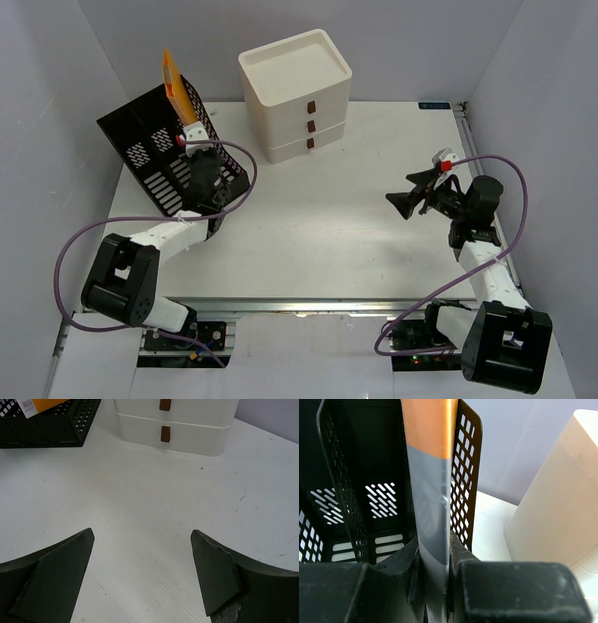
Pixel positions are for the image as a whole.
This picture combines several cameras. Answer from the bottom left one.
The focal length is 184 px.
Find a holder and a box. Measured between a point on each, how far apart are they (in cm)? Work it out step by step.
Holder: pixel (56, 427), depth ≈ 44.5 cm
Box: pixel (187, 427), depth ≈ 39.6 cm
Offset in the image plane ≈ 31.2 cm
Depth offset = 44.5 − 39.6 = 4.9 cm
Total distance = √(offset in the image plane² + depth offset²) = √(31.2² + 4.9²) = 31.6 cm
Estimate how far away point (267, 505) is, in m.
0.358
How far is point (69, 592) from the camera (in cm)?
10.8
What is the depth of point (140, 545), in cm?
33.4
